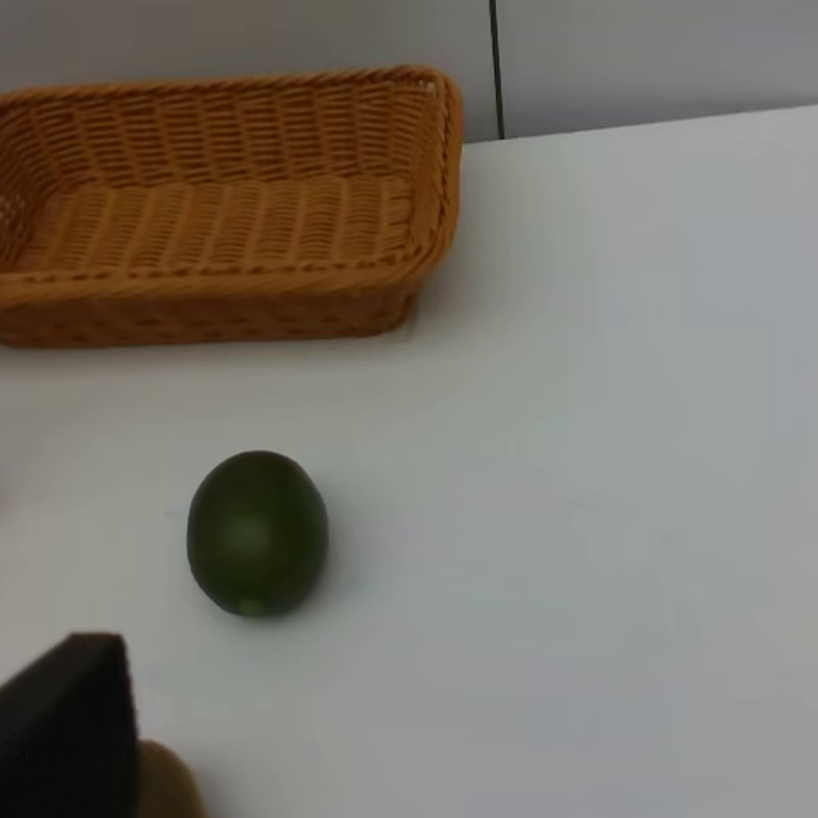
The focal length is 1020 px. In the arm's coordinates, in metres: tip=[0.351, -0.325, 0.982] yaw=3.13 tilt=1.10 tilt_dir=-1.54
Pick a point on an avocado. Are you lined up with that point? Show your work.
Avocado: at (259, 530)
Going straight down, the gripper lands: below the picture
Gap right in the picture ≈ -0.100 m
Gap up in the picture ≈ 0.177 m
Picture right, in the arm's axes = (cos(yaw), sin(yaw)) = (cos(3.13), sin(3.13)) = (-1.000, 0.012)
Picture up, in the arm's axes = (-sin(yaw), cos(yaw)) = (-0.012, -1.000)
Move = gap right × picture right + gap up × picture up = -0.100 × (-1.000, 0.012) + 0.177 × (-0.012, -1.000) = (0.098, -0.178) m
Goal = tip + move = (0.351, -0.325) + (0.098, -0.178) = (0.449, -0.503) m
Distance to move = √(0.098² + (-0.178)²) = 0.203 m
Lined up (within 0.02 m)? 0.203 ≥ 0.02, so no
